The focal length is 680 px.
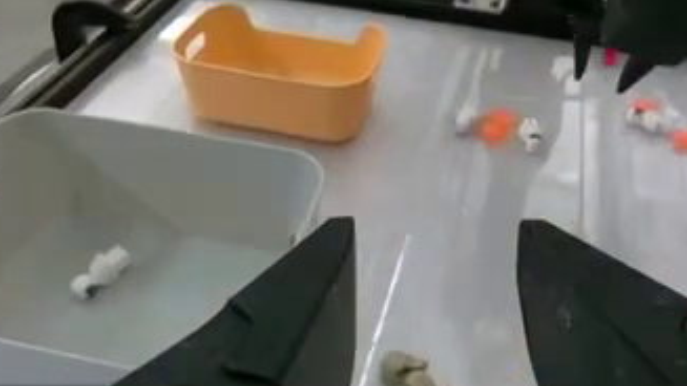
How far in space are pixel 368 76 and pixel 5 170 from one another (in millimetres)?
239

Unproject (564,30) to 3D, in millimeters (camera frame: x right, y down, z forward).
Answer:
(216, -159, 643)

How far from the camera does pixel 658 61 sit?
352 mm

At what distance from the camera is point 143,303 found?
0.395m

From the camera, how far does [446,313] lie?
1.307 feet

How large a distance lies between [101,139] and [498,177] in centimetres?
26.9

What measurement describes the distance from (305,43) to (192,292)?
0.252 m

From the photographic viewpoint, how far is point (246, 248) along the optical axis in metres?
0.426

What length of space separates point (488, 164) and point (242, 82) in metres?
0.189

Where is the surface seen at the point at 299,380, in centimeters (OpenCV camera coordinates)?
(-0.4, 1.7, 6.5)

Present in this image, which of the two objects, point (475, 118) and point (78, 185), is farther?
point (475, 118)

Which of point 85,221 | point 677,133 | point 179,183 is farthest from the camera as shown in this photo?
point 677,133

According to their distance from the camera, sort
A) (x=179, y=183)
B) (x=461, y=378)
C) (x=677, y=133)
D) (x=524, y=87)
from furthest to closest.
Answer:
(x=524, y=87), (x=677, y=133), (x=179, y=183), (x=461, y=378)

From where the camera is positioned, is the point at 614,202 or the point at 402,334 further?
the point at 614,202

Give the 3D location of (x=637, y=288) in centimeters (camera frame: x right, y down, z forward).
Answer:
(3.4, 1.1, 7.9)

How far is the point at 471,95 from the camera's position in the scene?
572mm

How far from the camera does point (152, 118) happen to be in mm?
539

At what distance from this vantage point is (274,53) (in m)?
0.578

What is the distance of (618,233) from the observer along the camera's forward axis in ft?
1.474

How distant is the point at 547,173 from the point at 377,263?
0.157 metres

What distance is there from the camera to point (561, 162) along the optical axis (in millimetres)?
505

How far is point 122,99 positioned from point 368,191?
0.740 ft

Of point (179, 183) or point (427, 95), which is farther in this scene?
point (427, 95)
